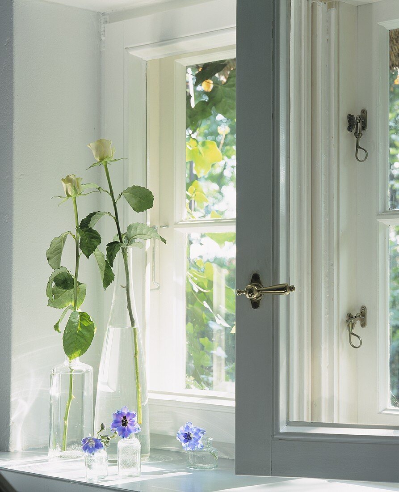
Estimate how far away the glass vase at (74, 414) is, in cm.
252.0
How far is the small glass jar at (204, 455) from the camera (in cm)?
247.3
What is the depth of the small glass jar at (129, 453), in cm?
241.2
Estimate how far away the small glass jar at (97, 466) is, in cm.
240.7
